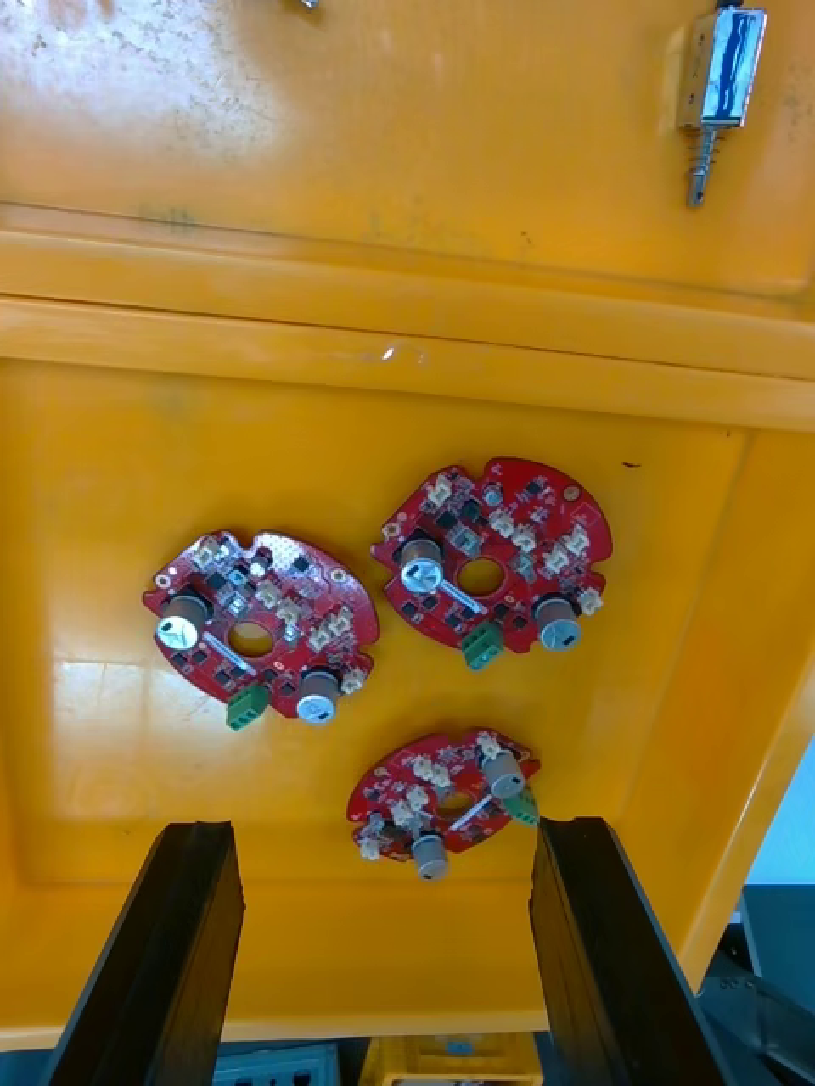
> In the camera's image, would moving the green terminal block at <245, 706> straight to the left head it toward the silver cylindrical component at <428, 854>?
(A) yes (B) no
B
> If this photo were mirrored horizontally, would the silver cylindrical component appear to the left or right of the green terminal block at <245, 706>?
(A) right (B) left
B
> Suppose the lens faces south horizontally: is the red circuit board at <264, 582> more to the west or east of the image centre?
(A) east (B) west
A
